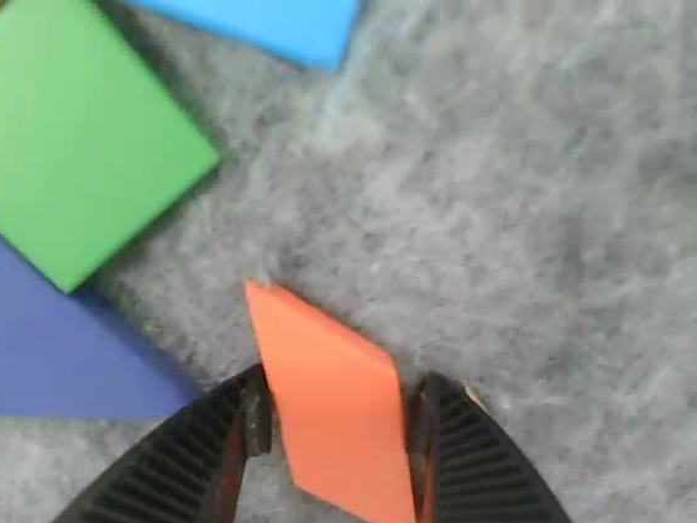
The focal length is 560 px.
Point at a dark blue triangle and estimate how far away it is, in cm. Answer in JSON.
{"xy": [24, 340], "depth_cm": 10.1}
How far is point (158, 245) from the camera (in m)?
0.10
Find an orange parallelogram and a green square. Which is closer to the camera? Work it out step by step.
Orange parallelogram: pixel (339, 414), depth ≈ 11.8 cm
Green square: pixel (48, 137), depth ≈ 8.7 cm
Comparison: 8.7 < 11.8
Answer: green square
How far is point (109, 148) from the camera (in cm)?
8.9
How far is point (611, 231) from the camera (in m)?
0.11
